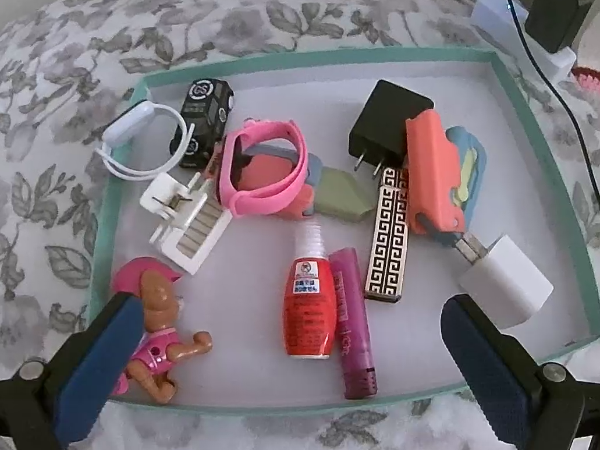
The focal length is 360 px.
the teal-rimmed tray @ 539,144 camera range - 205 millimetres.
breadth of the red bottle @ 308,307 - 25 millimetres.
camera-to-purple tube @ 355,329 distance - 169 millimetres.
